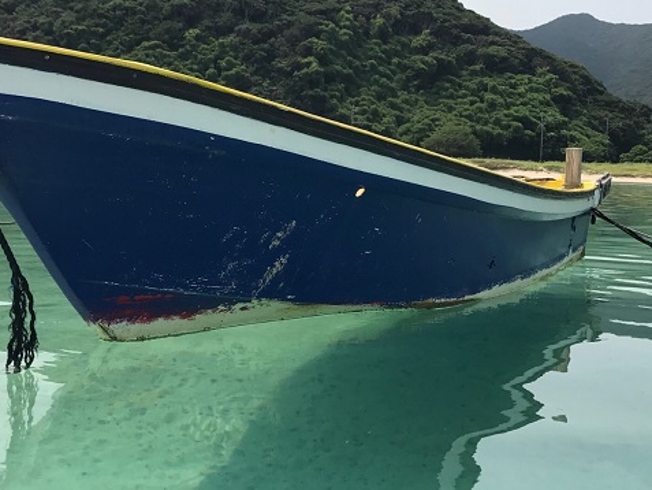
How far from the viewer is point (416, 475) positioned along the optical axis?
2995 millimetres

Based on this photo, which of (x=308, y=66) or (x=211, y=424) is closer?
(x=211, y=424)

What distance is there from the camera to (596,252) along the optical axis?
36.4 feet

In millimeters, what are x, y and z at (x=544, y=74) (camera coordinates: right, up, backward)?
(20344, 15855, -70514)

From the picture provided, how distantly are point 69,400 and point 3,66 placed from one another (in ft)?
5.79

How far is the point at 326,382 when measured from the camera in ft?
14.0

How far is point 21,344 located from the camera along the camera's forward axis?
359 cm

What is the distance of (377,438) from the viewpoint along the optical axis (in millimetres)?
3375

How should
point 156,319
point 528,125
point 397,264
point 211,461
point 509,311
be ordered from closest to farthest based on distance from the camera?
point 211,461 → point 156,319 → point 397,264 → point 509,311 → point 528,125

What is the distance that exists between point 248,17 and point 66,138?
238ft

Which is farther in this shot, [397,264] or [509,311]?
[509,311]

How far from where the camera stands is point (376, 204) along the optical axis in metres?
4.07

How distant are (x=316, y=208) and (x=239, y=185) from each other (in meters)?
0.50

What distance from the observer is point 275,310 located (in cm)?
399

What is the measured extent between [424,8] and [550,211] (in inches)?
2932

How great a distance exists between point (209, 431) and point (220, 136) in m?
1.34

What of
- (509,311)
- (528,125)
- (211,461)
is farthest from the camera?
(528,125)

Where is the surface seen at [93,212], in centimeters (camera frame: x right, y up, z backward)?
(-102, 14, -327)

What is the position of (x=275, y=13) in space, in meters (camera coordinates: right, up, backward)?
(-4.97, 22.65, -73.10)

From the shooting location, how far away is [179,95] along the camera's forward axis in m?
3.12

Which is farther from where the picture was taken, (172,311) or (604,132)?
(604,132)

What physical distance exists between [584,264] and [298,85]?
5547cm

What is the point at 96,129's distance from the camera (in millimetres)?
2998
